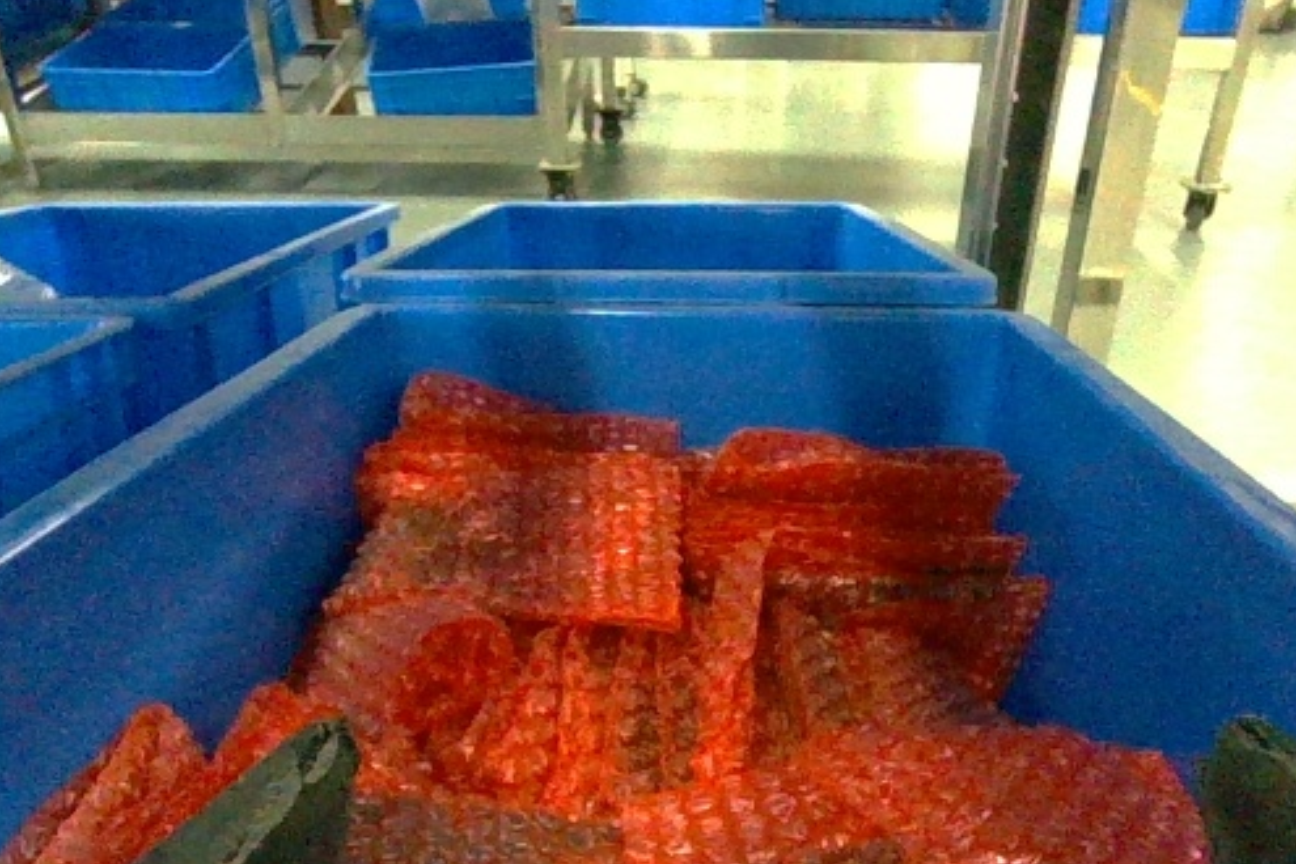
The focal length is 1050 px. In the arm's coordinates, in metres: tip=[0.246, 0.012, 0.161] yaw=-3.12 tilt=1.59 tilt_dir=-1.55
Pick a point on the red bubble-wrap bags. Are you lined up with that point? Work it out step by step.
Red bubble-wrap bags: at (710, 857)
Going straight down, the gripper lands: below the picture
Offset right in the picture ≈ 0.000 m
Offset up in the picture ≈ 0.118 m
Picture right, in the arm's axes = (cos(yaw), sin(yaw)) = (cos(-3.12), sin(-3.12)) = (-1.000, -0.022)
Picture up, in the arm's axes = (-sin(yaw), cos(yaw)) = (0.022, -1.000)
Move = offset right * picture right + offset up * picture up = 0.000 * (-1.000, -0.022) + 0.118 * (0.022, -1.000) = (0.003, -0.118) m
Target = tip + move = (0.246, 0.012) + (0.003, -0.118) = (0.249, -0.106) m
Length of the move = sqrt(0.003^2 + (-0.118)^2) = 0.118 m
Lined up (within 0.02 m)? 0.118 >= 0.02, so no
